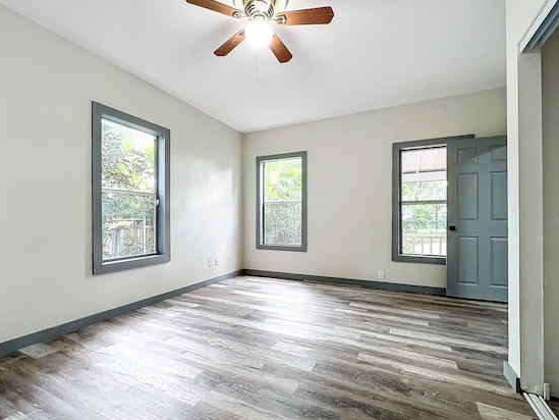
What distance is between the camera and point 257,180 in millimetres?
5167

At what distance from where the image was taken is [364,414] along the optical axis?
4.76 ft

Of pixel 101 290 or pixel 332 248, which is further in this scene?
pixel 332 248

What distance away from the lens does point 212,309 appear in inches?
123

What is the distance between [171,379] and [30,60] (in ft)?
9.23

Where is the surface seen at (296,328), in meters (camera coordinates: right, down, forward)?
(0.16, 1.16, 2.61)

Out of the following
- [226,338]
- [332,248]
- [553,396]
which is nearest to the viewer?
[553,396]

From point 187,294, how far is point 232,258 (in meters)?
1.27

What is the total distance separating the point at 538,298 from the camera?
1.70 metres

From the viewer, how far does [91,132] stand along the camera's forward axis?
8.87 ft

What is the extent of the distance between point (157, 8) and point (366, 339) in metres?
3.25

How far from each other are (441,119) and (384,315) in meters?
2.83

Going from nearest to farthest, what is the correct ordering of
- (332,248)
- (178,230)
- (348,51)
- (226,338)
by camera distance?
(226,338) → (348,51) → (178,230) → (332,248)

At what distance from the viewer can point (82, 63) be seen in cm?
266

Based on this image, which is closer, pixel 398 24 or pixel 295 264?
pixel 398 24

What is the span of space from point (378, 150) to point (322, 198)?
3.69 ft

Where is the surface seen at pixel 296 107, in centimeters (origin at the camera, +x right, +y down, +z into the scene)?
(25, -153, 417)

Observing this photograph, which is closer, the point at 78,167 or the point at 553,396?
the point at 553,396

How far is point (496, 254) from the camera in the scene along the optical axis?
3.49 meters

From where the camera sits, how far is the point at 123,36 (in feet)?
8.19

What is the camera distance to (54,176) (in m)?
2.39

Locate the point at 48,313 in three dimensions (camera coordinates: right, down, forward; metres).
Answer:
(-2.07, 0.93, 2.30)

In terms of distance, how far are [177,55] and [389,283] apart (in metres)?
4.04
